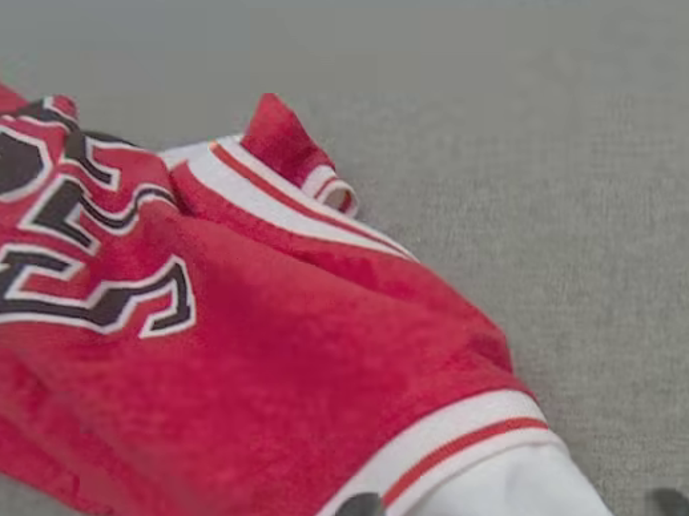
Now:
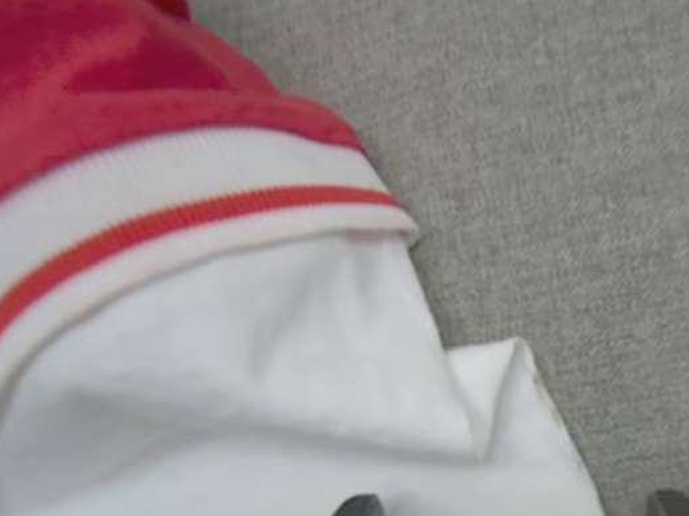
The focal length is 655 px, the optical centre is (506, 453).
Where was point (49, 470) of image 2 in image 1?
out of view
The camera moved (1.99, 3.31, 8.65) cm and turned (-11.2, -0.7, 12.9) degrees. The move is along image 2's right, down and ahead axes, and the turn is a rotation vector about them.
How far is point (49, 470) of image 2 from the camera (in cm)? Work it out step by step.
Same point in image 1: out of view, so can't triangulate
Depth by eye: about 10.4 cm
